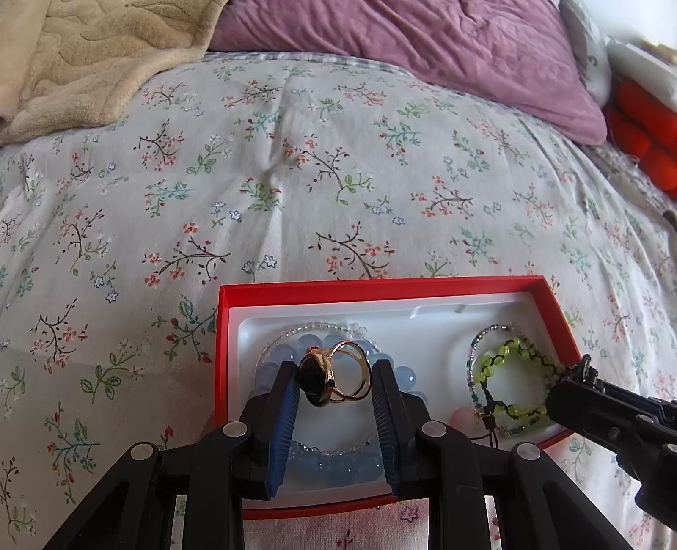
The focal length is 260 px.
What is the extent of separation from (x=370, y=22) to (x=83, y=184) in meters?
0.471

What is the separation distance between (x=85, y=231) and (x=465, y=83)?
558 mm

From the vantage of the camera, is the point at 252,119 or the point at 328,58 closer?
the point at 252,119

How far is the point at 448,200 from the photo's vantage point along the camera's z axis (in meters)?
0.253

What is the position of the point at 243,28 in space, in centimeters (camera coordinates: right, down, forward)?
(-15.8, -42.3, 36.2)

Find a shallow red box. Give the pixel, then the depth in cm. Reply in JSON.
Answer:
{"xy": [381, 287], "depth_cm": 14.0}

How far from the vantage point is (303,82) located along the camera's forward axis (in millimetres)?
282

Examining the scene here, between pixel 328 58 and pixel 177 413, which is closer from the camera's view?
pixel 177 413

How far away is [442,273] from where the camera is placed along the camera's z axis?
0.693ft

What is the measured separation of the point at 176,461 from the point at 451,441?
0.244ft

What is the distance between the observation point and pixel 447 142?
0.277 meters

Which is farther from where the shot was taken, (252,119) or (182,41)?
(182,41)

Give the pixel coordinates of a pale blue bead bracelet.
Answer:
[338, 463]

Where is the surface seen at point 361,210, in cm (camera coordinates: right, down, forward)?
(1.8, -5.8, 23.5)

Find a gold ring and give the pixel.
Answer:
(334, 374)

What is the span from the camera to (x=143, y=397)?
0.429 feet

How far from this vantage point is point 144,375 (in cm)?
13.8

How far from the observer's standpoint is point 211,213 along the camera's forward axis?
0.208 meters

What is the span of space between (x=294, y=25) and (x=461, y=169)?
1.216 ft

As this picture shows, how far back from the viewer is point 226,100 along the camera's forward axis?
262 millimetres
